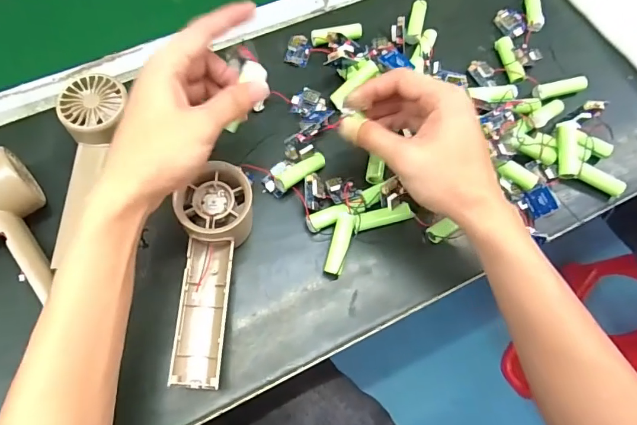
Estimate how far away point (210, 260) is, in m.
0.294
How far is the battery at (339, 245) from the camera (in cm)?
34.7
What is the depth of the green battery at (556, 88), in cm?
41.3
